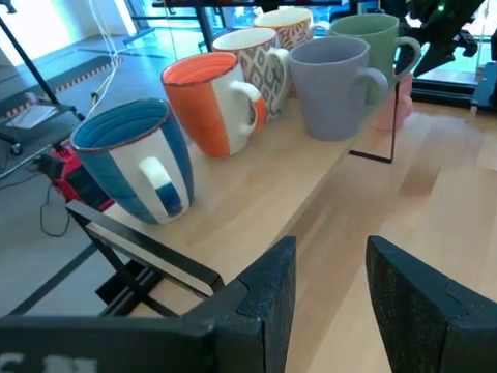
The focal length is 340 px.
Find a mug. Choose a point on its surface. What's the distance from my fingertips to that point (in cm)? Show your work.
Where the fingertips would meet: pixel (330, 248), depth ≈ 11.0 cm
Mug: pixel (128, 141), depth ≈ 26.8 cm
Forward = object depth − fingertip depth = 26.8 − 11.0 = 15.8 cm
Right of the fingertips ≈ -14.7 cm
Down from the fingertips ≈ -5.8 cm
Distance = √(forward² + right² + down²) = √(15.8² + (-14.7)² + (-5.8)²) = 22.3 cm
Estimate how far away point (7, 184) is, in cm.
242.0
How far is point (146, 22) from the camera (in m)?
4.15
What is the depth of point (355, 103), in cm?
38.0
